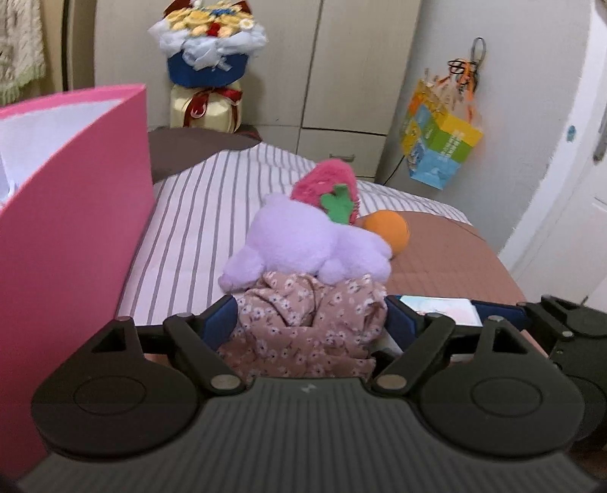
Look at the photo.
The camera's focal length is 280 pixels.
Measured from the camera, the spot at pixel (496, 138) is 20.7 in away.
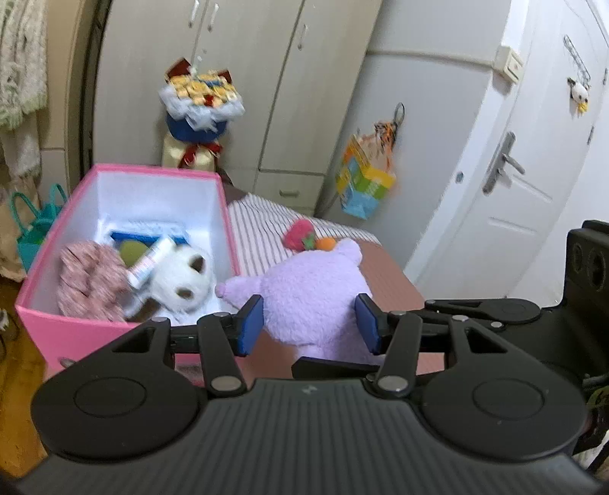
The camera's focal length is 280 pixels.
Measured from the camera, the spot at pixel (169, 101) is 26.1 in away.
